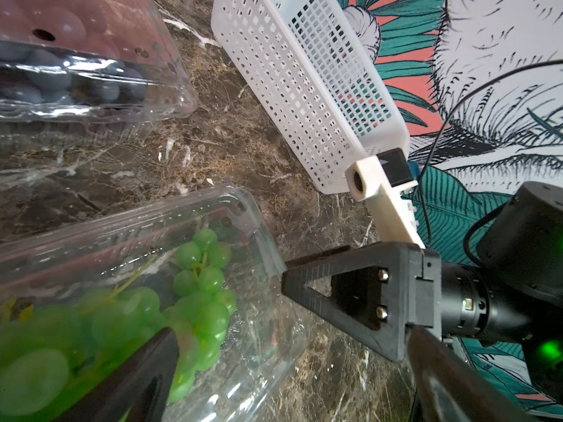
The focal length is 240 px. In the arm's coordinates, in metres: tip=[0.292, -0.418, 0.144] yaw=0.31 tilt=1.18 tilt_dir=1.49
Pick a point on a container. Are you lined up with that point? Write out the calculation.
Container: pixel (44, 270)
Spot straight below the gripper: (213, 345)
Error right in the picture ≈ -0.087 m
Error up in the picture ≈ 0.036 m
Picture right, in the arm's axes = (cos(yaw), sin(yaw)) = (cos(0.31), sin(0.31)) = (0.952, 0.305)
Picture up, in the arm's axes = (-sin(yaw), cos(yaw)) = (-0.305, 0.952)
Move = error right × picture right + error up × picture up = -0.087 × (0.952, 0.305) + 0.036 × (-0.305, 0.952) = (-0.094, 0.008) m
New position = tip + move = (0.292, -0.418) + (-0.094, 0.008) = (0.198, -0.410) m
Distance to move = √((-0.094)² + 0.008²) = 0.094 m
Lined up (within 0.02 m)? 0.094 ≥ 0.02, so no
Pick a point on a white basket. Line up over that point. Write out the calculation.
White basket: pixel (292, 46)
Spot straight below the gripper: (213, 345)
Error right in the picture ≈ 0.015 m
Error up in the picture ≈ 0.250 m
Picture right, in the arm's axes = (cos(yaw), sin(yaw)) = (cos(0.31), sin(0.31)) = (0.952, 0.305)
Picture up, in the arm's axes = (-sin(yaw), cos(yaw)) = (-0.305, 0.952)
Move = error right × picture right + error up × picture up = 0.015 × (0.952, 0.305) + 0.250 × (-0.305, 0.952) = (-0.062, 0.243) m
New position = tip + move = (0.292, -0.418) + (-0.062, 0.243) = (0.230, -0.175) m
Distance to move = √((-0.062)² + 0.243²) = 0.251 m
Lined up before the move (within 0.02 m)? 0.251 ≥ 0.02, so no
